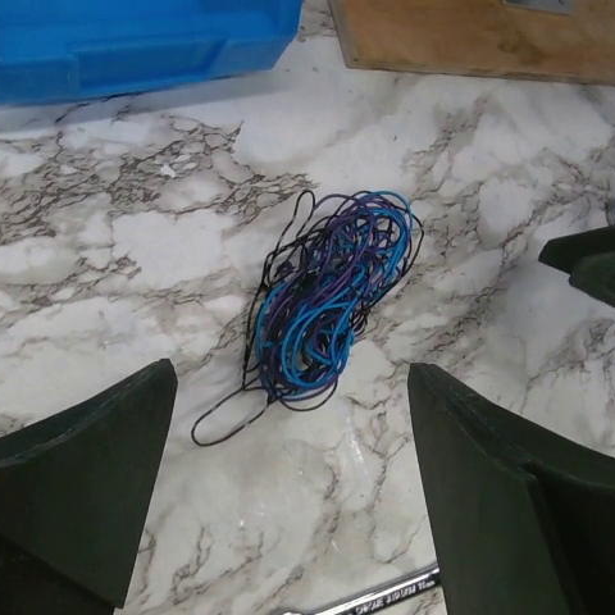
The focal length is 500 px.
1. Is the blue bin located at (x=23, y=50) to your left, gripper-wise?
Yes.
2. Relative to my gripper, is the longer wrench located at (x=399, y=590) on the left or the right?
Right.
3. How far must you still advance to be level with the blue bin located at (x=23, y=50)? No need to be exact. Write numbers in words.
One hundred nineteen millimetres.
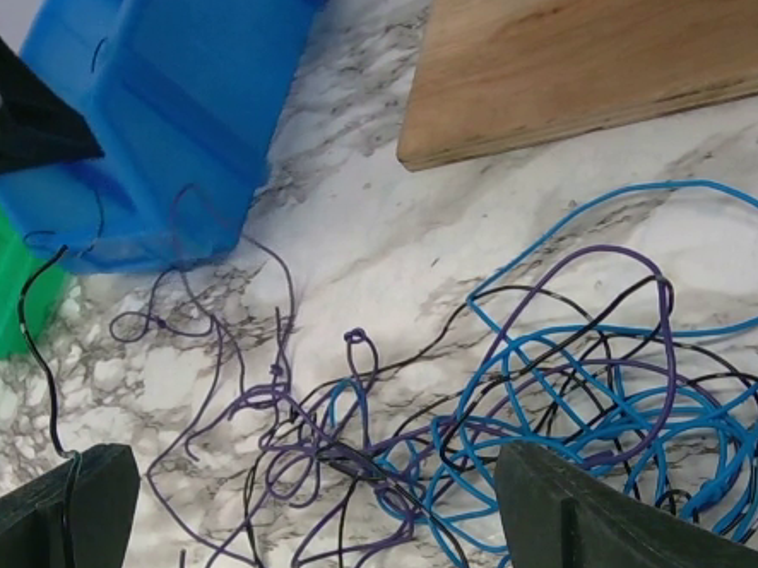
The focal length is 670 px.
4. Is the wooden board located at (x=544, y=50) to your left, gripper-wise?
No.
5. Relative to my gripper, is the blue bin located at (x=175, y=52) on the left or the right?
Left.
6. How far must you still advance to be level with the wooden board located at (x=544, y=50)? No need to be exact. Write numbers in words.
Two hundred five millimetres.
